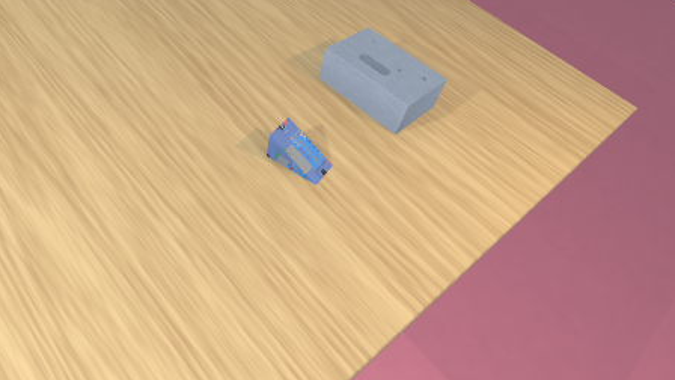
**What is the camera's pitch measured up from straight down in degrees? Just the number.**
42

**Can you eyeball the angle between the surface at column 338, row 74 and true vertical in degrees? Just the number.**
0

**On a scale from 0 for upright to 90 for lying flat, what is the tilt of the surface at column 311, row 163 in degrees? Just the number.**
64

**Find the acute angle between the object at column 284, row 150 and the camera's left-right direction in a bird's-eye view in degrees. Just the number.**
29

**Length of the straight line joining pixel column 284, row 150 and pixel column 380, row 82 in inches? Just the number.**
7.6

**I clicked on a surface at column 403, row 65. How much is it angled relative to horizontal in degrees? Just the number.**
0

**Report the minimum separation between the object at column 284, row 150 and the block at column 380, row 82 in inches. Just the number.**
5.0

